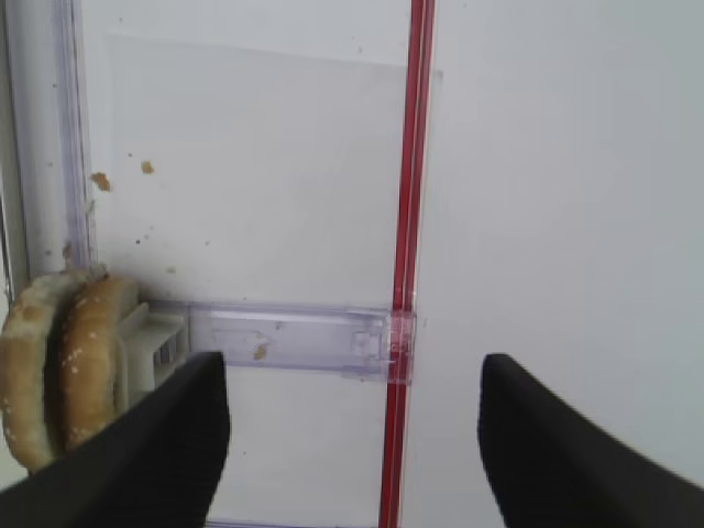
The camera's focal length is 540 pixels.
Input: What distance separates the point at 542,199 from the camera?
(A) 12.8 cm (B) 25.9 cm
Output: B
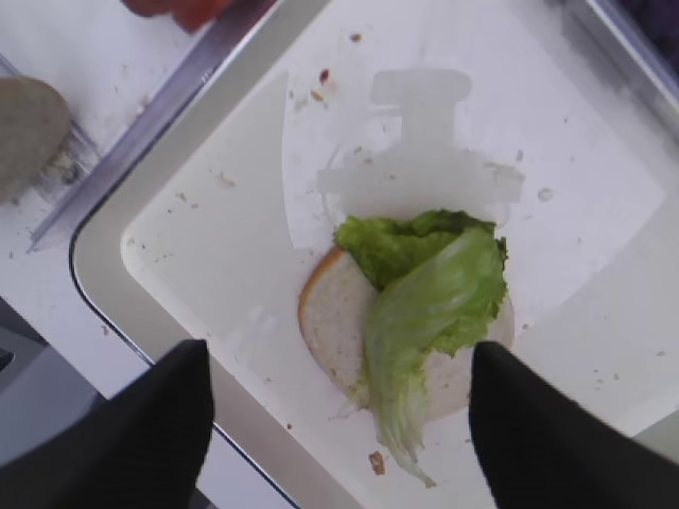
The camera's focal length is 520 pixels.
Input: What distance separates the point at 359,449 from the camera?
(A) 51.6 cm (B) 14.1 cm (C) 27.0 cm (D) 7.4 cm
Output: C
